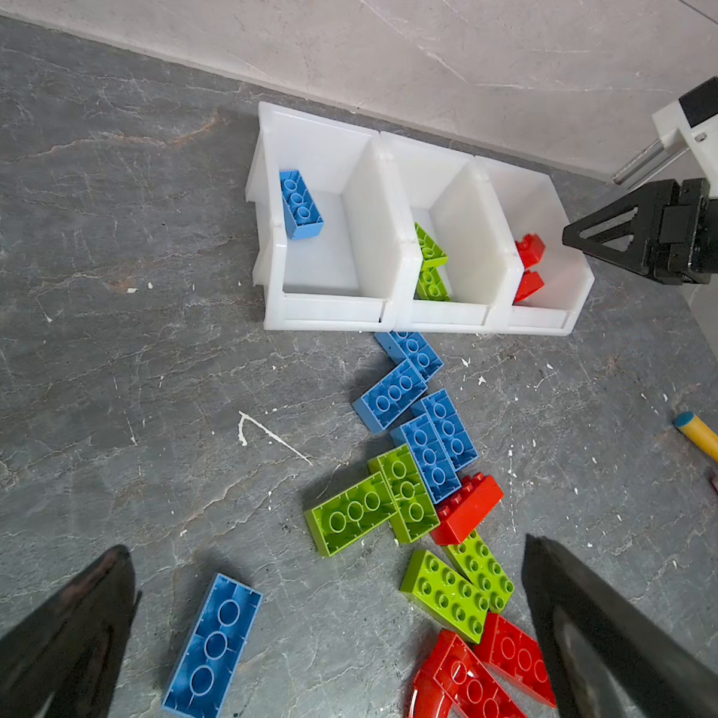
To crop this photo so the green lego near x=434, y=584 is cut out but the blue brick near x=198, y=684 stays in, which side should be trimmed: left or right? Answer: right
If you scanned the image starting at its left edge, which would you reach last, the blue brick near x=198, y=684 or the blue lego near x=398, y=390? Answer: the blue lego
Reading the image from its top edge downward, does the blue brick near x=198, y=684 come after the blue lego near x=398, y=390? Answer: yes
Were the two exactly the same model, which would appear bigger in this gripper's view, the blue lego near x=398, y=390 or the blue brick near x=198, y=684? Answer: the blue brick
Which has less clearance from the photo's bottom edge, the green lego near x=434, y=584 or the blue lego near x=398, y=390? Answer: the green lego
